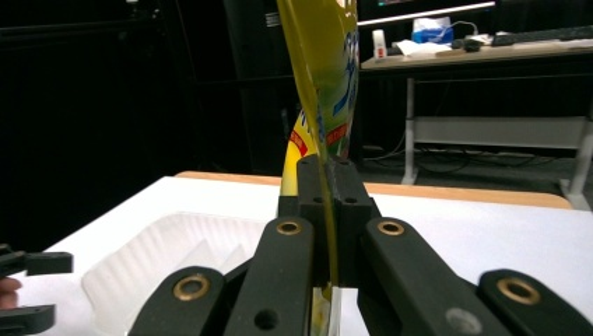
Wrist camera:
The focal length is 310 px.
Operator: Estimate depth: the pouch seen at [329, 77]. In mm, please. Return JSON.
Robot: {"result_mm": 93}
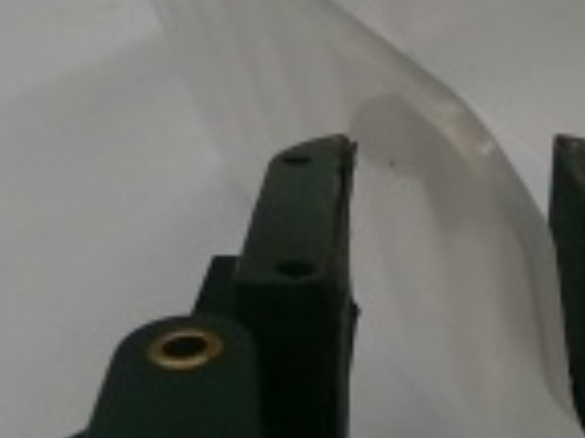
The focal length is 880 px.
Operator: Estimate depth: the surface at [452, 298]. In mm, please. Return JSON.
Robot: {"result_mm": 100}
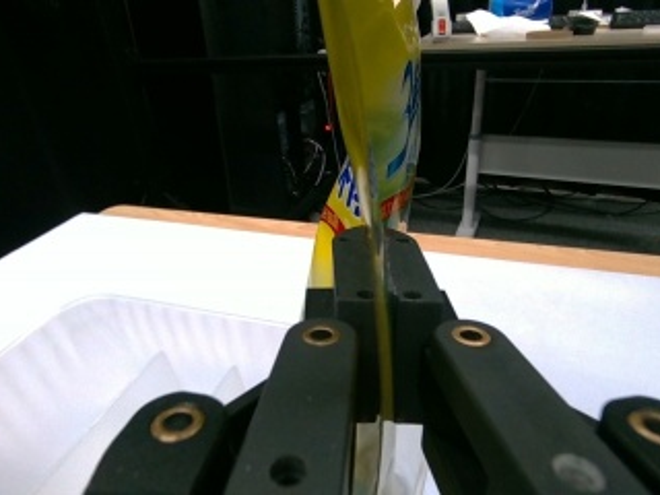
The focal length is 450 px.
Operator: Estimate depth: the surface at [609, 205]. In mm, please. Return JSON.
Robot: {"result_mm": 1837}
